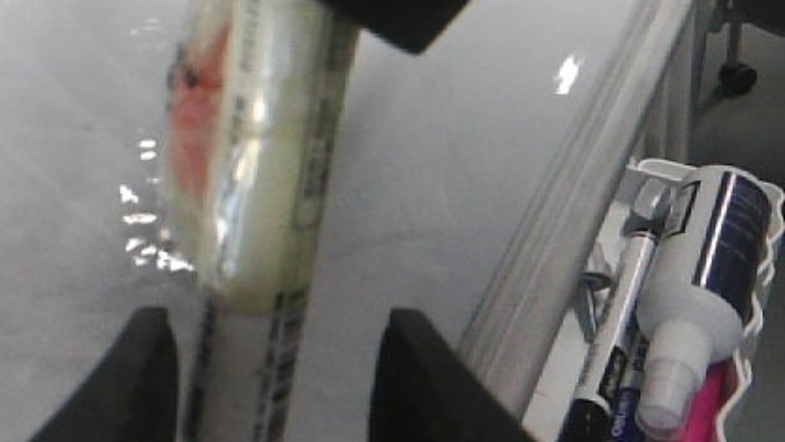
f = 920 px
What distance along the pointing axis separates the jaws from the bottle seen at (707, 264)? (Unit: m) 0.258 meters in the pointing direction.
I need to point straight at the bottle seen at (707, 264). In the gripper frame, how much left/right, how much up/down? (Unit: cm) Move 19.2 centimeters to the right and 13.3 centimeters down.
